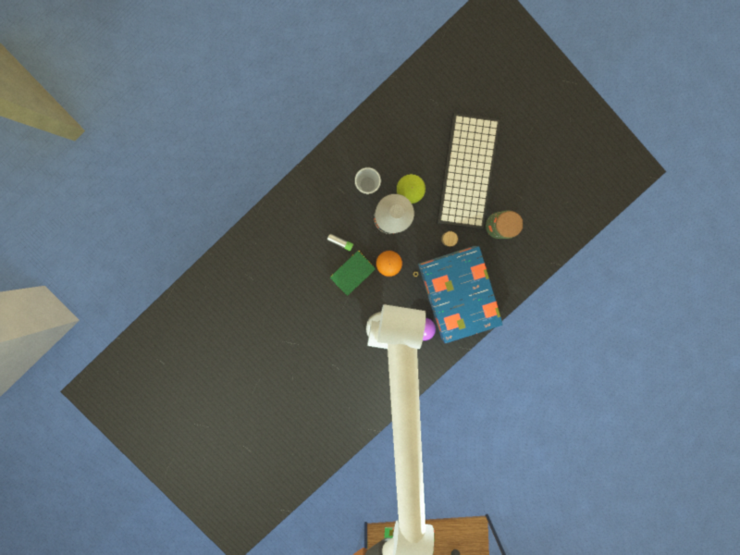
Question: how far away is the sponge at pixel 352,273 from the camera in this shot
Tell me briefly.
Answer: 1.31 m from the camera.

Question: Is the bottle at pixel 393,214 nearer the camera than the cup at pixel 367,180 is?
Answer: Yes.

Question: the jar at pixel 504,225 vs the point at 166,34, which is further away
Tell me briefly.
Answer: The point at 166,34 is farther.

Question: Does the camera see the point at 490,178 at a greater distance than the point at 510,542?
Answer: No.

